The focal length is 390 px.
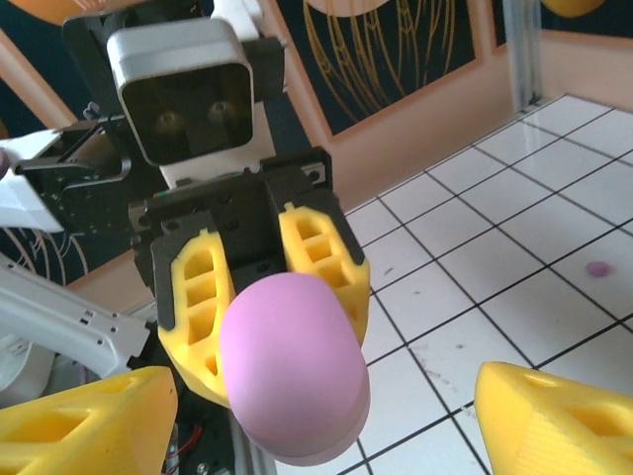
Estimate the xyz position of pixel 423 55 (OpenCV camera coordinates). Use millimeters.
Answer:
(194, -334, 699)

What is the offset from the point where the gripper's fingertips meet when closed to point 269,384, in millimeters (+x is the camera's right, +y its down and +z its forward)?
(-14, 3, 10)

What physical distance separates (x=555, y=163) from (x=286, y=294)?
62.7cm

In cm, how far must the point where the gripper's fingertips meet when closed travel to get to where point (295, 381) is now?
1.2

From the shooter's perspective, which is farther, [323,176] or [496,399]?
[323,176]

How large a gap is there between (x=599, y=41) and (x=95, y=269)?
0.938 metres

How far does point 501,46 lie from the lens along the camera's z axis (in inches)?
28.83

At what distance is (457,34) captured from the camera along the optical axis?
2.283ft

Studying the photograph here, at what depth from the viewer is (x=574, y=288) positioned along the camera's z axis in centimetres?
44.7

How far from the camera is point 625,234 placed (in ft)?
1.541

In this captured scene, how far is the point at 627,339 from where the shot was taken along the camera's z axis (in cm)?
38.7

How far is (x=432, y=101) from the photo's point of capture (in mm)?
747

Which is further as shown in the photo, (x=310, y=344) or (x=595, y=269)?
(x=595, y=269)

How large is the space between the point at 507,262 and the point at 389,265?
0.162m

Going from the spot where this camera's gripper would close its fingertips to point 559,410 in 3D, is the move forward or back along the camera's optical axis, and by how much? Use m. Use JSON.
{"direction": "back", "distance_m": 0.026}

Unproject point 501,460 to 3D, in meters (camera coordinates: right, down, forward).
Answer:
(0.039, 0.046, 0.081)

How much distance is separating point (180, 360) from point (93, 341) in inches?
13.41

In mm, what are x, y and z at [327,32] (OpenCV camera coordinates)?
(19, -341, 632)

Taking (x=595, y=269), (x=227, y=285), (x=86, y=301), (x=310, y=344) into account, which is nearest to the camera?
(x=310, y=344)

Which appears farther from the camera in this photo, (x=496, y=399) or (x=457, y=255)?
(x=457, y=255)

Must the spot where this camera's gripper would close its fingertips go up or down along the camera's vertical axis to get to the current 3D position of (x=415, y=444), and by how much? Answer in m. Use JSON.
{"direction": "down", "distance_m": 0.172}

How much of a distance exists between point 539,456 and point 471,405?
1.244ft

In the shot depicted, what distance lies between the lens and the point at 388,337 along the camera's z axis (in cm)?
49.9

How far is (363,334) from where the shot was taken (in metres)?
0.136

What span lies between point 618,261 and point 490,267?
13.8cm

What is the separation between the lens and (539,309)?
446mm

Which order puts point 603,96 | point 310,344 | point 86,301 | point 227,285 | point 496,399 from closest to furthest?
1. point 496,399
2. point 310,344
3. point 227,285
4. point 86,301
5. point 603,96
